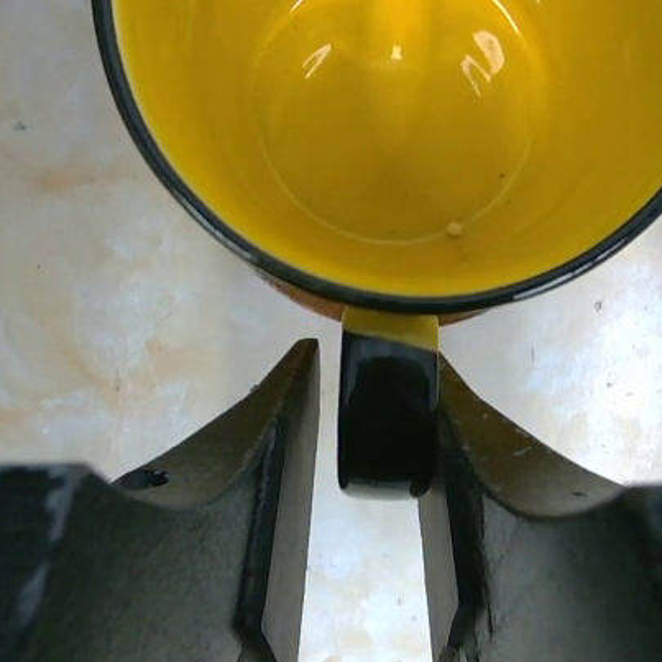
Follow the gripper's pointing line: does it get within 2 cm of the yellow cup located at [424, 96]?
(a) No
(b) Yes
(a) No
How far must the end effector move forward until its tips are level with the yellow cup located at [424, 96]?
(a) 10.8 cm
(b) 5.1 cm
(b) 5.1 cm
